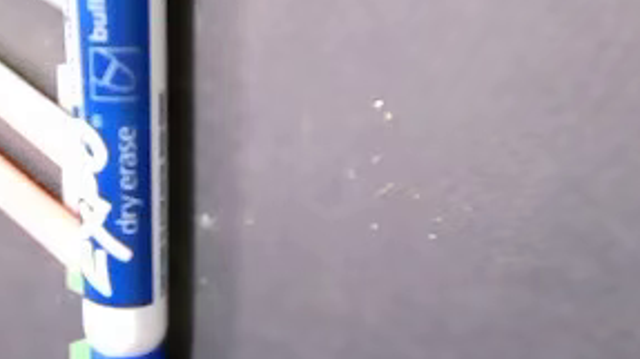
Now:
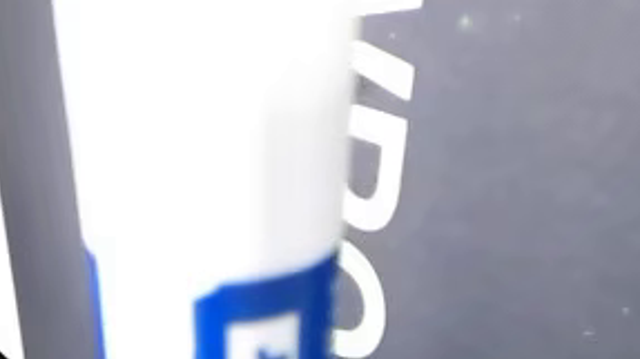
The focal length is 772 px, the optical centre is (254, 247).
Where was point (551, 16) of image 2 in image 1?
[280, 231]
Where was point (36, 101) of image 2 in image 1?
out of view
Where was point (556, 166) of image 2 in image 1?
out of view
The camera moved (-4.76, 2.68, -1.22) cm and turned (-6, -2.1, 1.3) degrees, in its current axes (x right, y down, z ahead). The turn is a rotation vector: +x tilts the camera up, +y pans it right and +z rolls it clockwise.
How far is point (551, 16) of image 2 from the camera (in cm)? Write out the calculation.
In image 1: (280, 231)
Lens distortion: small
Corrected for the turn = (280, 231) rotated by (6, 2.1, -1.3) degrees = (307, 149)
Shift in x = 307 - 551 = -244 px
Pixels from centre = 307 - 254 = 53 px
Depth = (focal length * move right - pixels from centre * move ahead) / shift = (772 * (-4.76) - 53 * (-1.22)) / (-244) = (-3674.72 - (-64.66)) / (-244) = -3610.06 / (-244) = 14.8 cm
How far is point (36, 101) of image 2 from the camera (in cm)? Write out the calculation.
In image 1: out of view, so can't triangulate
Estimated depth: about 29.7 cm
